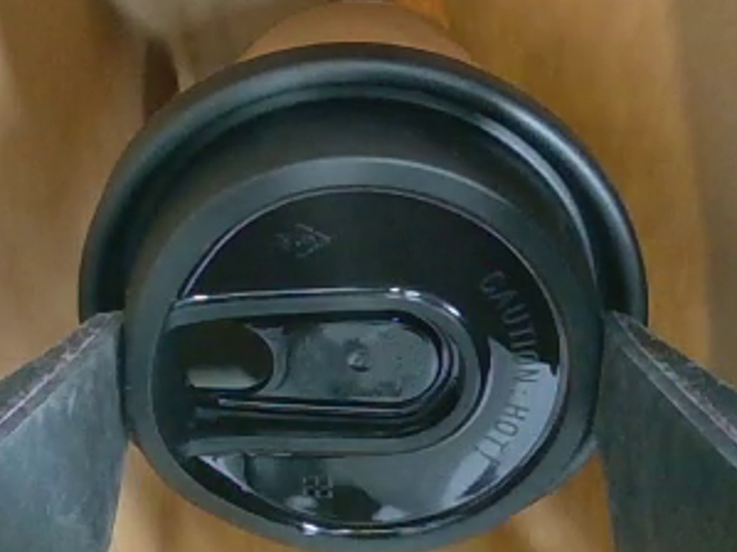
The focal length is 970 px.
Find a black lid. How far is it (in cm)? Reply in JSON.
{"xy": [363, 259], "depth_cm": 13.2}
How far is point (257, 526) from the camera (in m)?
0.146
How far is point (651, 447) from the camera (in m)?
0.106
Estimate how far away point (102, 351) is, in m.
0.124
